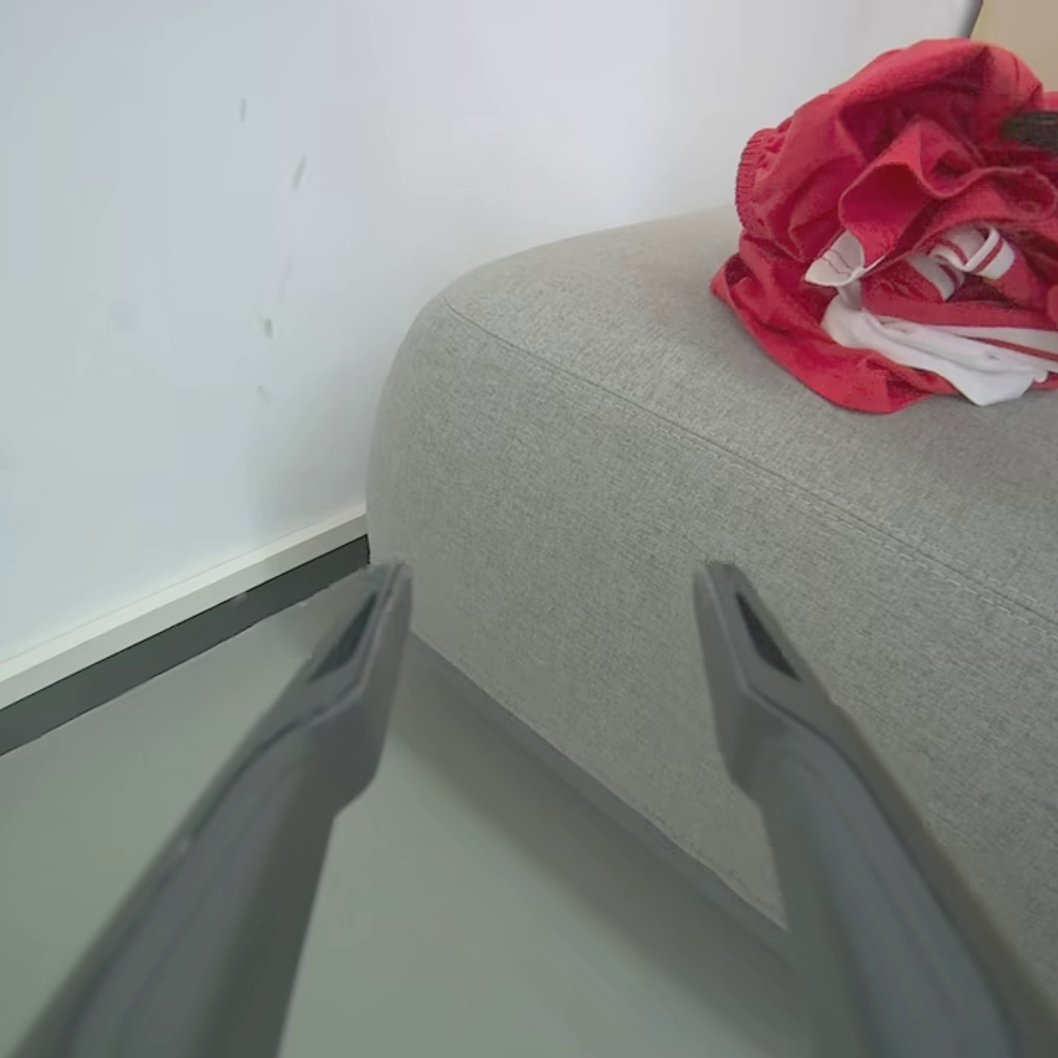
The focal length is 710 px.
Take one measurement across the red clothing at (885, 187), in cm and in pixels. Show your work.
Actual size ≈ 13.8 cm
Opposite edges: (803, 106), (1030, 328)
Size in pixels = √((1030 − 803)² + (328 − 106)²) = 318 px
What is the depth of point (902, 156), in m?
0.270
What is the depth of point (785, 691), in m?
0.089
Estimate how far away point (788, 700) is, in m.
0.088
